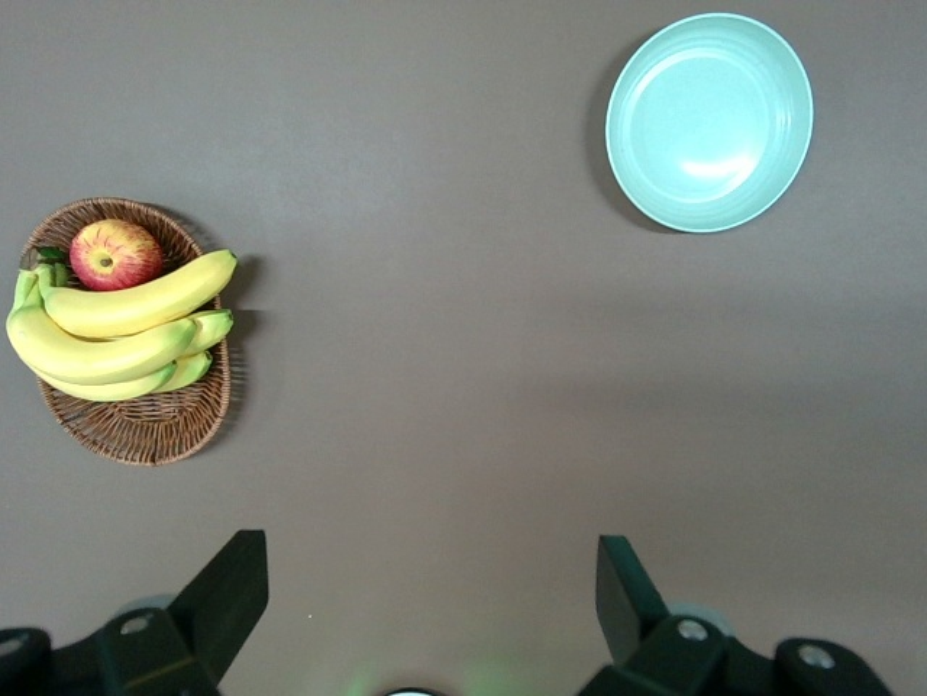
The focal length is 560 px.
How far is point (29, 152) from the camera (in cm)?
56.1
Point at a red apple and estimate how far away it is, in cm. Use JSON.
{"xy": [116, 255], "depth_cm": 51.4}
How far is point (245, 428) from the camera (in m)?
0.625
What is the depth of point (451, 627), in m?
0.679
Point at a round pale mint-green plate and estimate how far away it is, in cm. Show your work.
Location: (710, 122)
Edge pixels: (604, 123), (813, 123)
Apparent size = 813 - 604 = 209 px
Real size ≈ 20.0 cm
Depth = focal length × real size / apparent size = 560 × 20.0 / 209 = 53.6 cm
